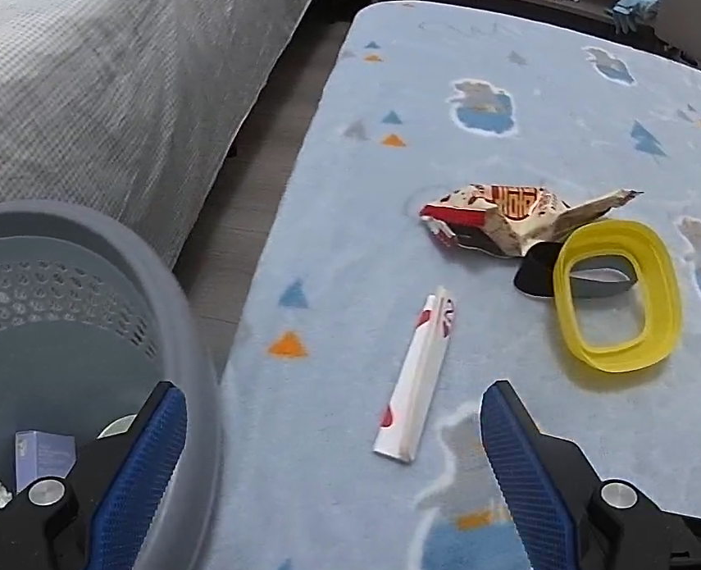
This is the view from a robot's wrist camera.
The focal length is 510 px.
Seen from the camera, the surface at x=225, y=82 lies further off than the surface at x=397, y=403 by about 563 millimeters.
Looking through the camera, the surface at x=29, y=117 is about 353 millimeters away.
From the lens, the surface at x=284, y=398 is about 206 millimeters away.
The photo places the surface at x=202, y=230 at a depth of 854 millimeters.
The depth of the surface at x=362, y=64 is 402 millimeters.
